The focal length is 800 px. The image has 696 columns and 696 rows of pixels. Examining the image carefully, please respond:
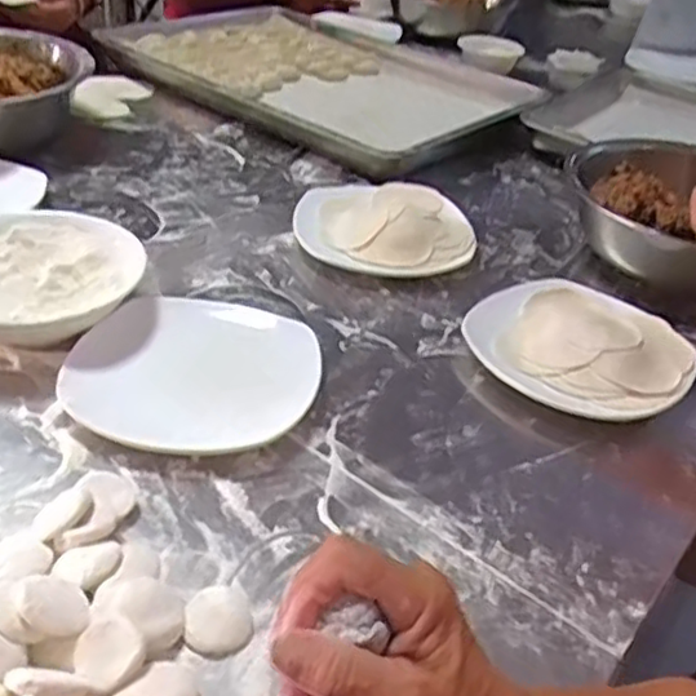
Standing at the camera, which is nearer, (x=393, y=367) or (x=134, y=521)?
(x=134, y=521)

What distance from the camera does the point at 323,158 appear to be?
0.969 meters

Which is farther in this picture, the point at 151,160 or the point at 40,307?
the point at 151,160

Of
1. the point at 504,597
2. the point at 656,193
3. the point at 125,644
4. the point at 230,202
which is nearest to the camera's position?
the point at 125,644

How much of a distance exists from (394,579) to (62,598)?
0.201 metres

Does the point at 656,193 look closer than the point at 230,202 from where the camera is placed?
Yes

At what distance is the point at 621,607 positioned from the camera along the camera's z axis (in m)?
0.482

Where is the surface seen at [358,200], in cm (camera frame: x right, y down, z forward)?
(1.1, -16.0, 86.3)

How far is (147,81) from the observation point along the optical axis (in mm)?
1126

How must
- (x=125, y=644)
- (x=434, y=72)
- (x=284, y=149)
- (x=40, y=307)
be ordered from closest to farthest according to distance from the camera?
(x=125, y=644) < (x=40, y=307) < (x=284, y=149) < (x=434, y=72)

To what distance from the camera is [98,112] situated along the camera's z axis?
39.97 inches

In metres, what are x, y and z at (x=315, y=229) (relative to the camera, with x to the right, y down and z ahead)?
(-0.032, -0.119, 0.797)

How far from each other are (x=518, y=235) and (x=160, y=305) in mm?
403

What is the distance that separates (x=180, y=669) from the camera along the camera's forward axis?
408 mm

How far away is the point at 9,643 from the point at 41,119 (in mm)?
674

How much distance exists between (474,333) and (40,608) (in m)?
0.386

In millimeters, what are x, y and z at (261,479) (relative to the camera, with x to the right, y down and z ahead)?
(-58, 88, 536)

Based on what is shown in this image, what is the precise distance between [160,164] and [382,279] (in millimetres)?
329

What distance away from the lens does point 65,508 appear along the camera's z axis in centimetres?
47.5

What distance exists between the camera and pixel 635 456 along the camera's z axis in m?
0.594

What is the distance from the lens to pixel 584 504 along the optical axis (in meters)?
0.552

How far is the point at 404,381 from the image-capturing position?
25.26 inches

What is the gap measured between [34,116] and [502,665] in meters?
0.769
